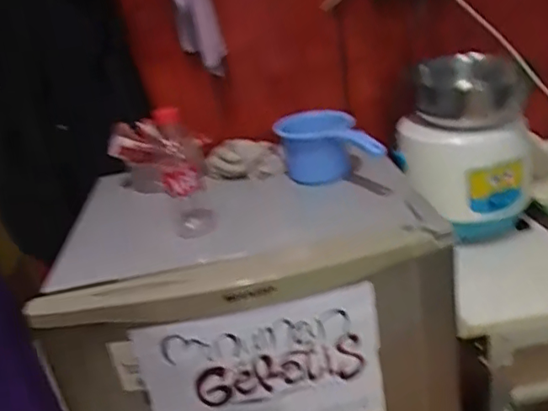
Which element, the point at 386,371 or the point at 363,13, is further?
the point at 363,13

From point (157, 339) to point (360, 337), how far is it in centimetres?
24.7

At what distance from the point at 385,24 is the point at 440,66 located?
0.432ft

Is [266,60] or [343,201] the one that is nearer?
[343,201]

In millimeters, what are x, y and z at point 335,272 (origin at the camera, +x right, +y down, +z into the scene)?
(72, 78, 657)

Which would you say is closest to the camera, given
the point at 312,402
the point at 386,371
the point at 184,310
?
the point at 184,310

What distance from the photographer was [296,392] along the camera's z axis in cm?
71.4

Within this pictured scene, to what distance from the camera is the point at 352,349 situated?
698 millimetres

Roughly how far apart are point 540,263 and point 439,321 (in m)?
0.273

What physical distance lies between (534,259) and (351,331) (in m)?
0.442

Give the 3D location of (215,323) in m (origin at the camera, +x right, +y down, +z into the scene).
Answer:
(-0.068, 0.138, 0.656)

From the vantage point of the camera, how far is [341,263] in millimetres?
657

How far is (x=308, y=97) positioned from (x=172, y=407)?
0.733 metres

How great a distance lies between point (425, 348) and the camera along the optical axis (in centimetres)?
82.4

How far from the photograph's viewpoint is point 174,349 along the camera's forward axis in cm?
66.8

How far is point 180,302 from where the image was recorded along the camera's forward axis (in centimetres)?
64.4

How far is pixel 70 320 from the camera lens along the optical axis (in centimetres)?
65.8

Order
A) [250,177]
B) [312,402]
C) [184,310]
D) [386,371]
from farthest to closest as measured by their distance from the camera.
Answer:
[250,177], [386,371], [312,402], [184,310]

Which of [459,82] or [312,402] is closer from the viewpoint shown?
[312,402]

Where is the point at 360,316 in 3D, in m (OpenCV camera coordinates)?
(0.105, 0.135, 0.683)

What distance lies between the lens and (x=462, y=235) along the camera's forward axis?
39.08 inches

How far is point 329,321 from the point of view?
67.7cm

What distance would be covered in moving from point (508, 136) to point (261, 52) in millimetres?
467
